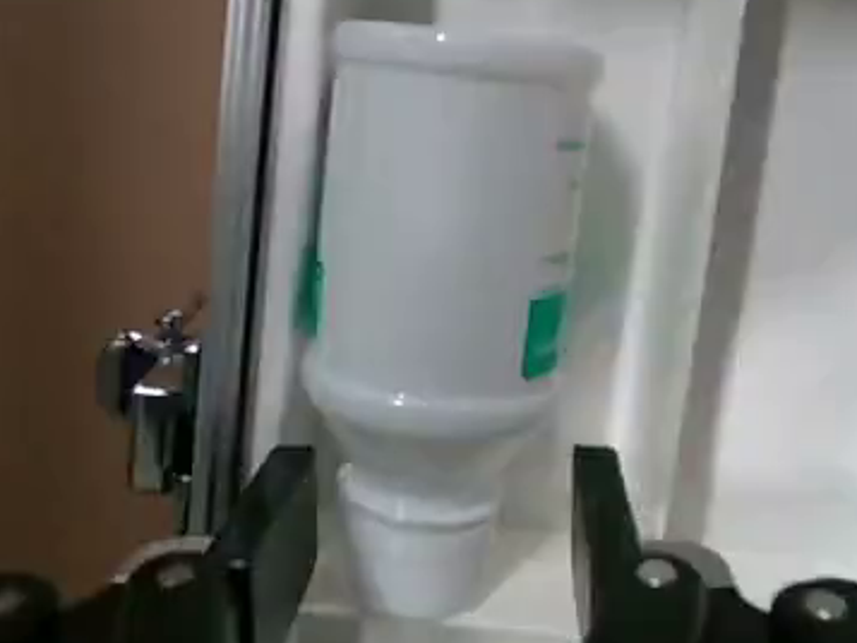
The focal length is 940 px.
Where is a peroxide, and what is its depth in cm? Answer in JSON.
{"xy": [440, 262], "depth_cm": 14.3}
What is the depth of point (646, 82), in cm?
18.1
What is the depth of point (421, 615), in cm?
15.8
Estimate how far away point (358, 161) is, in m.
0.145
